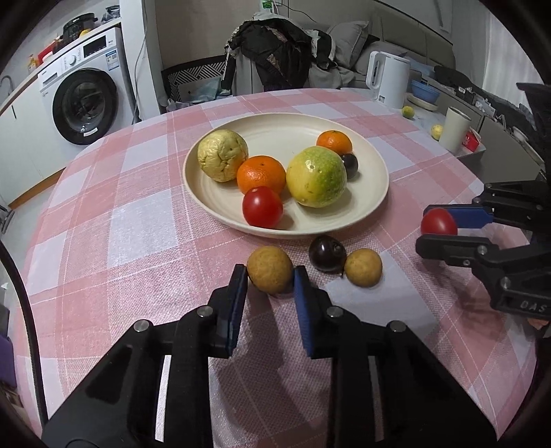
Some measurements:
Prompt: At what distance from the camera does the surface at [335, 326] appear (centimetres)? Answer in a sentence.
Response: The surface at [335, 326] sits 7.2 centimetres from the camera.

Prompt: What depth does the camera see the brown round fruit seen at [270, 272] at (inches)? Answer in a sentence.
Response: In this image, the depth of the brown round fruit seen at [270, 272] is roughly 5.1 inches.

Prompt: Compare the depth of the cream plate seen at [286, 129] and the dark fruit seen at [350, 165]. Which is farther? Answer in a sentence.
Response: Of the cream plate seen at [286, 129] and the dark fruit seen at [350, 165], the one farther from the camera is the cream plate.

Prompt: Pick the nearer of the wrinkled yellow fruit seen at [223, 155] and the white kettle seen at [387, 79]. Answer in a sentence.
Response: Comparing the wrinkled yellow fruit seen at [223, 155] with the white kettle seen at [387, 79], the nearer to the camera is the wrinkled yellow fruit.

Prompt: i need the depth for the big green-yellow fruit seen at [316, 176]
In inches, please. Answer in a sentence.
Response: The big green-yellow fruit seen at [316, 176] appears at a camera distance of 6.9 inches.

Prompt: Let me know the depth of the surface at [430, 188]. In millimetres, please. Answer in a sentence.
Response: The surface at [430, 188] appears at a camera distance of 248 millimetres.

